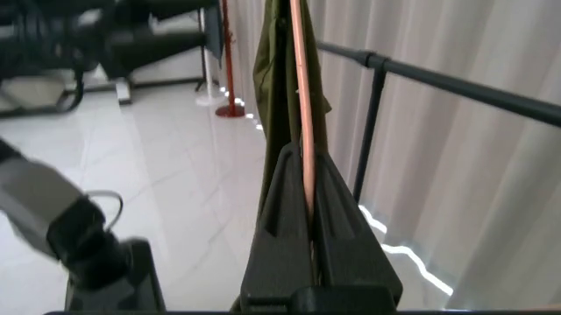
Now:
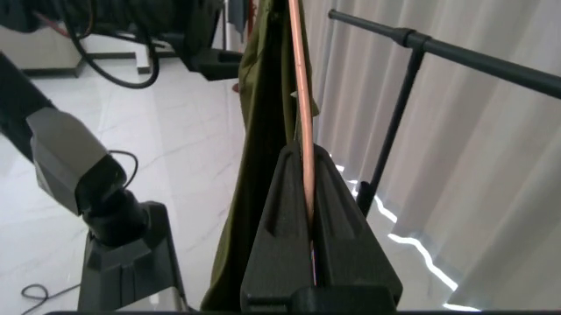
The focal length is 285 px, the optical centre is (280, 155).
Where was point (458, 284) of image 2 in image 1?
[454, 289]
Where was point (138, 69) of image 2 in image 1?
[120, 101]
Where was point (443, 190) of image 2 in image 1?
[427, 196]
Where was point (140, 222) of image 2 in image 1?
[122, 261]
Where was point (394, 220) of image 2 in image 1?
[384, 231]
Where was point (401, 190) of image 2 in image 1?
[387, 200]
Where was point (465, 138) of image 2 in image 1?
[441, 145]
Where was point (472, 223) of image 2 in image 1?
[457, 227]
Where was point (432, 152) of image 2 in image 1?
[412, 161]
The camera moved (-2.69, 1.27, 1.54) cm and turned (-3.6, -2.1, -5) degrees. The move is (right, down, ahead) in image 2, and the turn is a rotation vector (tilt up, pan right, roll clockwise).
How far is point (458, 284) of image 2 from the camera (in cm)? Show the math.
Same point in image 1: (454, 289)
Lens distortion: small
Corrected for the turn = (454, 289) rotated by (3.6, 2.1, 5) degrees = (452, 285)
Shift in x = 452 - 458 = -6 px, too small to triangulate
Estimated depth ~ 121.0 cm
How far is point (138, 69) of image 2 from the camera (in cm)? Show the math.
Same point in image 1: (120, 101)
Lens distortion: small
Corrected for the turn = (120, 101) rotated by (3.6, 2.1, 5) degrees = (137, 70)
Shift in x = 137 - 138 = -1 px, too small to triangulate
Estimated depth ~ 318.0 cm
